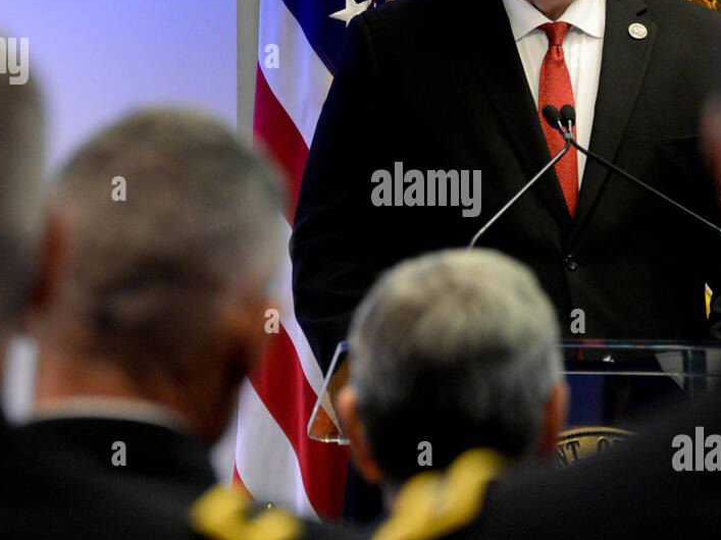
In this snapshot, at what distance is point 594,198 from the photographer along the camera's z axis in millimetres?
5323

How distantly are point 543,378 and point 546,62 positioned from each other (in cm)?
334

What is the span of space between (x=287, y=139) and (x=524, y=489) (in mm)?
6645

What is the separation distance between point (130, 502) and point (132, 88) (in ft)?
25.4

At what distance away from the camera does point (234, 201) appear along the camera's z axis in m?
1.89

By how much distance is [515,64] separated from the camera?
5.61 metres

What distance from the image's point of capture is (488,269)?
2.41 m

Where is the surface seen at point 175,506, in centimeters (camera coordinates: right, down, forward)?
(-10, 13, 164)

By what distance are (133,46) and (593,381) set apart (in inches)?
233

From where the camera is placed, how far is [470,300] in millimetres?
2370

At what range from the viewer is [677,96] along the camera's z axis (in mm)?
5660

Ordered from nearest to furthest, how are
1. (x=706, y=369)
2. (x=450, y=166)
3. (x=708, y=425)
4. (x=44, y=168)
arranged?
(x=708, y=425) < (x=44, y=168) < (x=706, y=369) < (x=450, y=166)

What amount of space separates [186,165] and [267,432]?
623cm

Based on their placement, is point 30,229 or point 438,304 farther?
point 438,304

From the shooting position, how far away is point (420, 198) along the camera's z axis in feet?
17.1

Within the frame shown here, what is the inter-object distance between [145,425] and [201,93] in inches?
297

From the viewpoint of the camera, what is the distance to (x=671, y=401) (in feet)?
11.8

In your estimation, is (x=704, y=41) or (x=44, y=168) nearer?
(x=44, y=168)

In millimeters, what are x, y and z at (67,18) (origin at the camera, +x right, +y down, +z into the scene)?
(-934, -802, 9359)

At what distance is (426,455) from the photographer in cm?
232

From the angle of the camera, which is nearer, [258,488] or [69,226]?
[69,226]

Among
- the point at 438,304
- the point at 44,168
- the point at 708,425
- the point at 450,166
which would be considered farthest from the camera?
the point at 450,166

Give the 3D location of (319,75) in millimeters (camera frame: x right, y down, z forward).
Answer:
(-113, -538, 8116)
